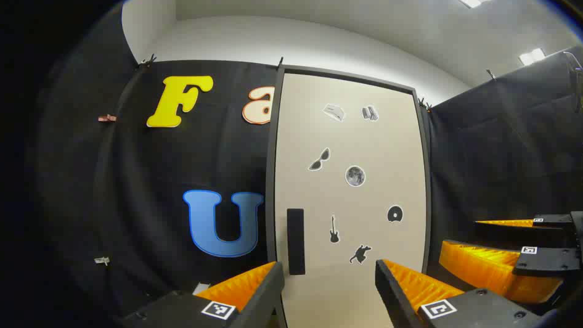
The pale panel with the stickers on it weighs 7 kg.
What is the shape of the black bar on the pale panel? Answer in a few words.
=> A tall, narrow rectangle
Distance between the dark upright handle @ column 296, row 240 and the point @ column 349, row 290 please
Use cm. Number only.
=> 19.9
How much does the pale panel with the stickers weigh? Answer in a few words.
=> 7 kg
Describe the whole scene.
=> A pale panel with a dark frame and a black upright bar stands in front of black curtains, with several small picture stickers on it. Large colorful letters hang on the curtain to the left. Orange gripper fingers with square black-and-white markers show at the bottom and right edges.
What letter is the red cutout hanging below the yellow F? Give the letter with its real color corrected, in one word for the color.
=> Blue
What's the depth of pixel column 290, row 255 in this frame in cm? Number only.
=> 33.4
